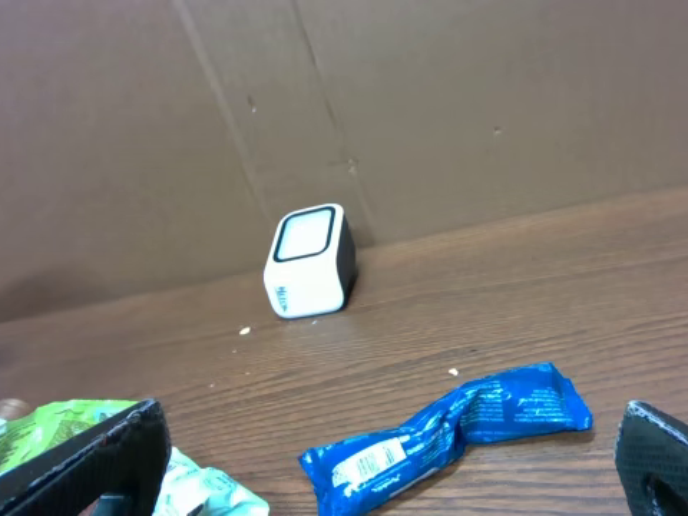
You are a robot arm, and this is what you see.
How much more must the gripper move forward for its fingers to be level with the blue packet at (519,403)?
161 mm.
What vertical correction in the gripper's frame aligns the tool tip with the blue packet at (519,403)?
139 mm down.
